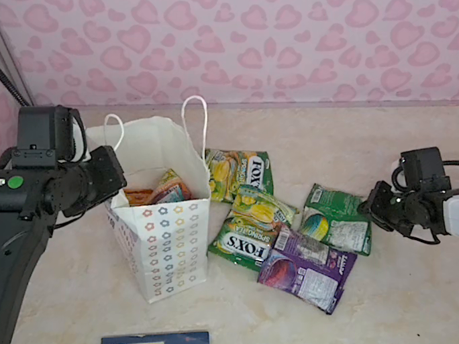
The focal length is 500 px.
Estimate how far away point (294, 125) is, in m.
1.205
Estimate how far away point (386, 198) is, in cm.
90.4
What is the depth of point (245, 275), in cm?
94.7
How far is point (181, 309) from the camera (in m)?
0.907
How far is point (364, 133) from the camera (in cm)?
119.0
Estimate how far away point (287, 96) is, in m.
1.249
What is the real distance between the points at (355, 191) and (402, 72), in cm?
33.1
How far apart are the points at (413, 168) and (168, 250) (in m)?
0.421
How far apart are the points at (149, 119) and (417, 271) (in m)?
0.576
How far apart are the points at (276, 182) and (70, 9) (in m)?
0.566
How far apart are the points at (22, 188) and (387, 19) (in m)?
0.854
